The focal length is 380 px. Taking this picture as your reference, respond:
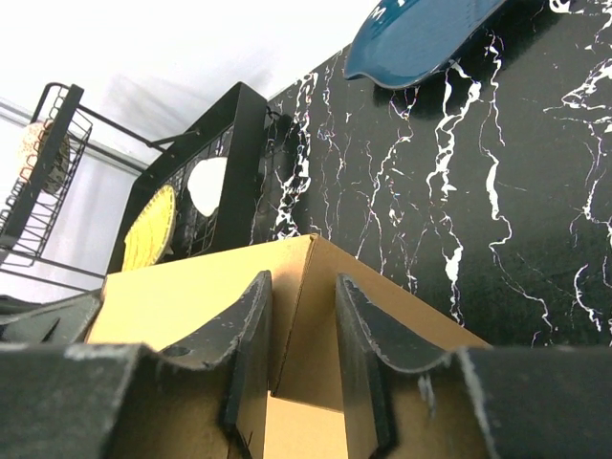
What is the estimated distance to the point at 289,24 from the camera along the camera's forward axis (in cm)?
52.0

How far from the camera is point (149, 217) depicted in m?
0.701

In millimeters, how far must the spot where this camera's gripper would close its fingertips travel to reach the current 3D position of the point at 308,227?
289

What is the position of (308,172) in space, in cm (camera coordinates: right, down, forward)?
(-0.2, -7.7, 47.5)

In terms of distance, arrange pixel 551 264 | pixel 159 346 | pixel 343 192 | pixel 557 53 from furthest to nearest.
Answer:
pixel 343 192 → pixel 557 53 → pixel 551 264 → pixel 159 346

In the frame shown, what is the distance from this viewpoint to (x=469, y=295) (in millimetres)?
275

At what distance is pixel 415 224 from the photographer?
1.087ft

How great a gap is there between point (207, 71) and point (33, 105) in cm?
38.5

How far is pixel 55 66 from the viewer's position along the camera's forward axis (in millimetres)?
624

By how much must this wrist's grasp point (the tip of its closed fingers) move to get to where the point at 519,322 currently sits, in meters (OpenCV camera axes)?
(0.140, 0.039, 0.096)

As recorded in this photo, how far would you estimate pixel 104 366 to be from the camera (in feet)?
0.108

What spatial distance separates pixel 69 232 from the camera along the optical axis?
762 mm

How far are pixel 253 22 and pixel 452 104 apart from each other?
1.068 feet

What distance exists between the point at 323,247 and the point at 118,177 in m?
0.849

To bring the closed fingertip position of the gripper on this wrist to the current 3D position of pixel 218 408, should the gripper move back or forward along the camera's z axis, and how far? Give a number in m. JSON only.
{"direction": "back", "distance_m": 0.092}

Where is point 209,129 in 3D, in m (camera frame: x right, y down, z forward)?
(-0.176, -0.183, 0.656)

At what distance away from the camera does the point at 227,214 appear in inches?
18.08

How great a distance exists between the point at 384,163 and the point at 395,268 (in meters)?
0.115

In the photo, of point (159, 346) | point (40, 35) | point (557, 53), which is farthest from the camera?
point (40, 35)

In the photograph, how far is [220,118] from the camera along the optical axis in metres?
0.631

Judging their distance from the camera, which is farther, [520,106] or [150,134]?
[150,134]

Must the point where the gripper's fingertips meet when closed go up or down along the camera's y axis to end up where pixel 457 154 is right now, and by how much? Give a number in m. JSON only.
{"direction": "up", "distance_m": 0.088}

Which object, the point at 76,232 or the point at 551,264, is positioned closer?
the point at 551,264

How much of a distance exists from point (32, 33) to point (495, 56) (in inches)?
25.65

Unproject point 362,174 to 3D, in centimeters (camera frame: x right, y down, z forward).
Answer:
(5.7, -6.3, 40.1)

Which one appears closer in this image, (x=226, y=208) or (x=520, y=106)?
(x=520, y=106)

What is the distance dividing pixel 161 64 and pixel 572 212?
23.97 inches
